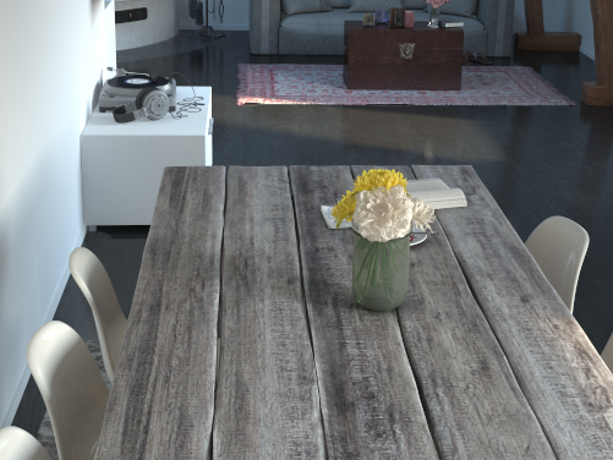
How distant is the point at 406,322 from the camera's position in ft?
8.97

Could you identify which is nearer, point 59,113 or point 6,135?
point 6,135

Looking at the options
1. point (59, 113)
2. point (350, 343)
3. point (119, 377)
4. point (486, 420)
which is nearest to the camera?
point (486, 420)

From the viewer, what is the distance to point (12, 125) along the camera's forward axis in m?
3.79

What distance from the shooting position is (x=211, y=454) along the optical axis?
7.21 ft

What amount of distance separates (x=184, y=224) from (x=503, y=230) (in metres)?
0.99

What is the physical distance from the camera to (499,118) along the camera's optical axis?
7.83 meters

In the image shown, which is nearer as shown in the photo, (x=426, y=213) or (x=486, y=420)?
(x=486, y=420)

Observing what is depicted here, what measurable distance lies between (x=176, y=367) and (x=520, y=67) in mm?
7491

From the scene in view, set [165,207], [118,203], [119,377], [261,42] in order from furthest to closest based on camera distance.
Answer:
[261,42]
[118,203]
[165,207]
[119,377]

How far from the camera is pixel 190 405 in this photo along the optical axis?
2.35 meters

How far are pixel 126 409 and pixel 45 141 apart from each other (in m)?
2.32

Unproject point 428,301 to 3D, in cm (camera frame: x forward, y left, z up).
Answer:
(286, -32, -19)

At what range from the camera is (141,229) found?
5.57 metres

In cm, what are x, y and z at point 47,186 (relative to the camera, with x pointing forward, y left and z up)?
(446, 105, 18)

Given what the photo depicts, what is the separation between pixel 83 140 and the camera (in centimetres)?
535

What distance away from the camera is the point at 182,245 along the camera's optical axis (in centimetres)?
322

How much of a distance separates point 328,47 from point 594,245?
4.89m

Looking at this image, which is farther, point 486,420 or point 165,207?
point 165,207

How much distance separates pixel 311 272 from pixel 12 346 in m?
1.34

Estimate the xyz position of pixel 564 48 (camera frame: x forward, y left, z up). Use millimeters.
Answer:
(10337, -2506, 1761)

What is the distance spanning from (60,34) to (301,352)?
2669mm

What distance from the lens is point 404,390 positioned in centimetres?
241
